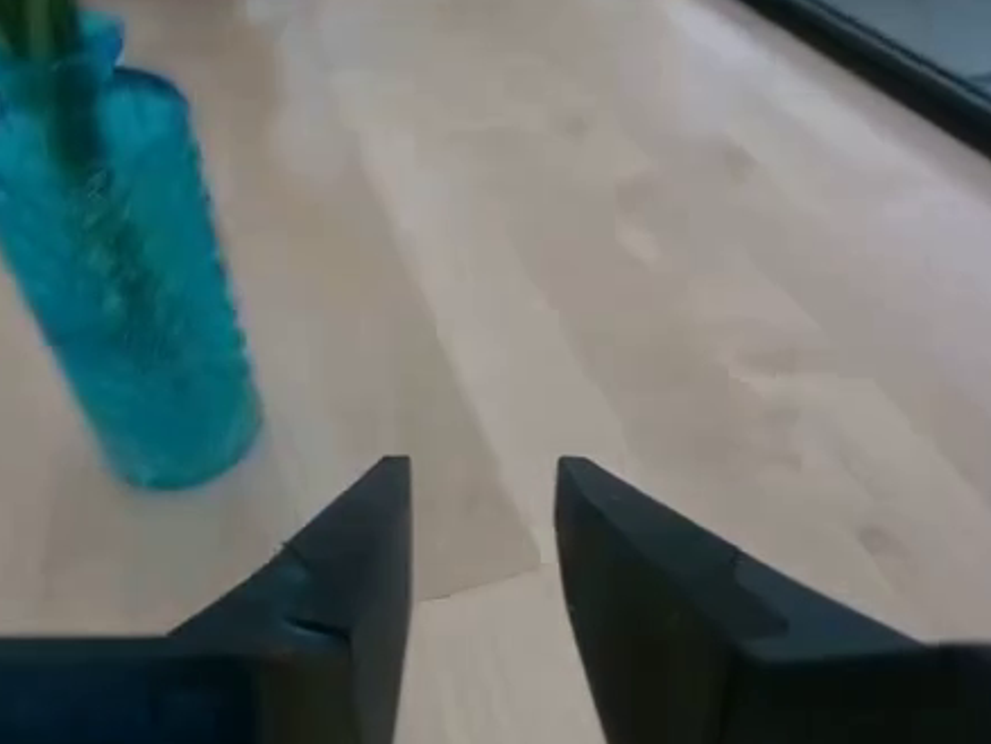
If the end effector travels 0.04 m straight along where it's pointed, does it stop short of the vase at (75, 143)? Return a boolean.
True

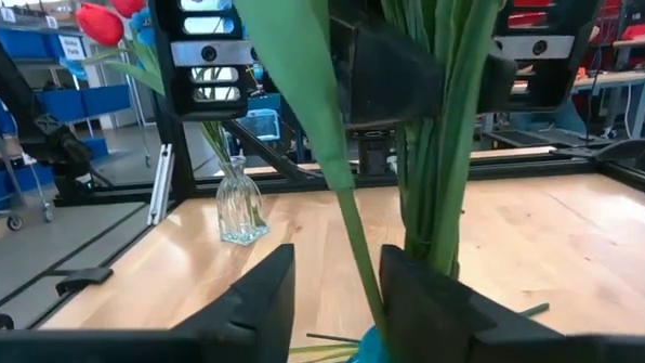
If the end effector travels 0.2 m straight along where it's pointed, does it stop short of the vase at (239, 205)? Return a boolean.
True

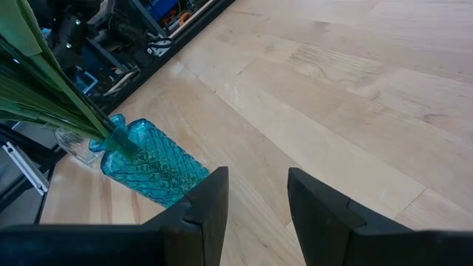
If the end effector travels 0.04 m straight along where it's pointed, does it stop short of the vase at (145, 162)? Return a boolean.
True

